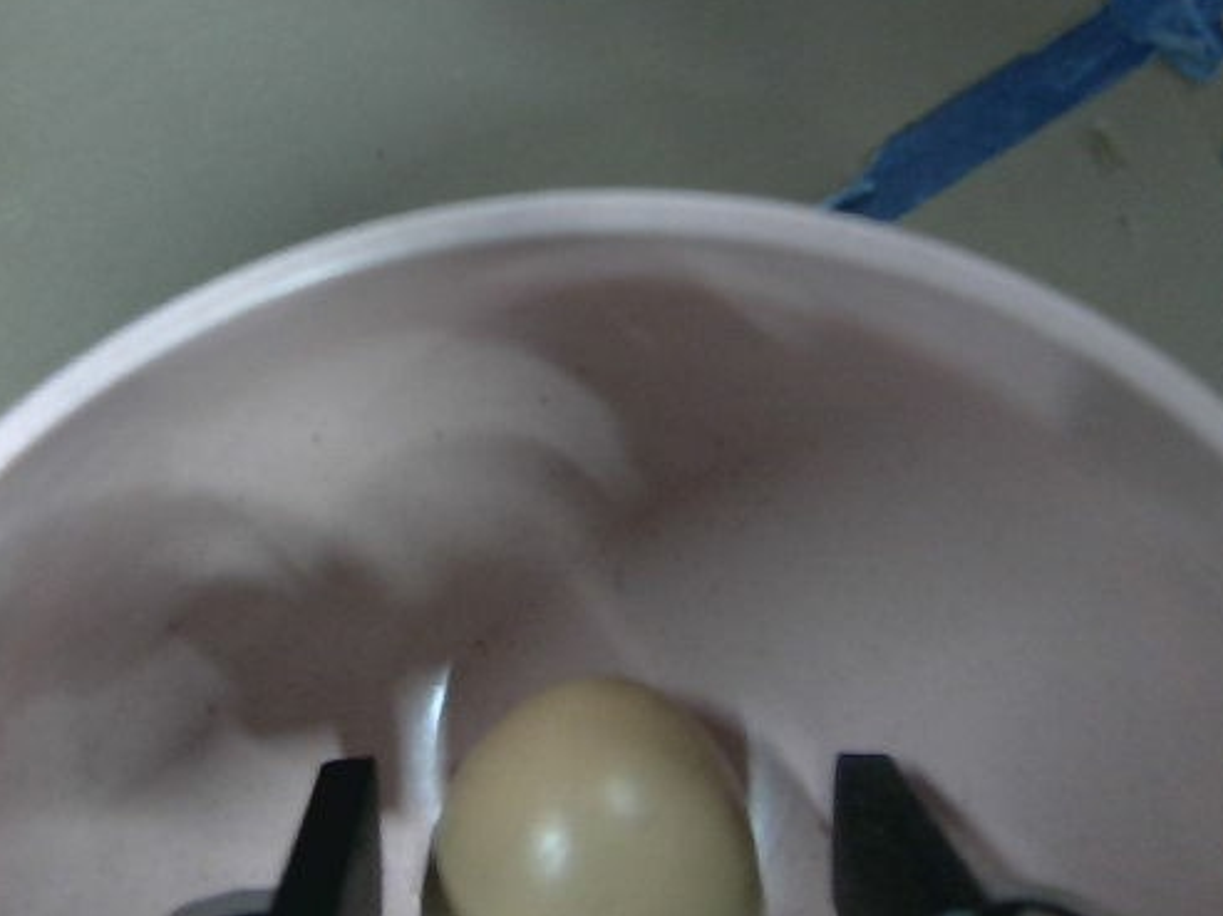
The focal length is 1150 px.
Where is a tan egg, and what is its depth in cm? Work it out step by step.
Position in the image: (594, 852)
Edge pixels: (435, 837), (752, 837)
Size in pixels = 752 - 435 = 317 px
Physical size ≈ 3.8 cm
Distance = focal length · physical size / size in pixels = 1150 · 3.8 / 317 = 13.8 cm
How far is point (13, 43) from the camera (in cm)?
15.4
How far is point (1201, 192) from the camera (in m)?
0.154
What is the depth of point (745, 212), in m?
0.136
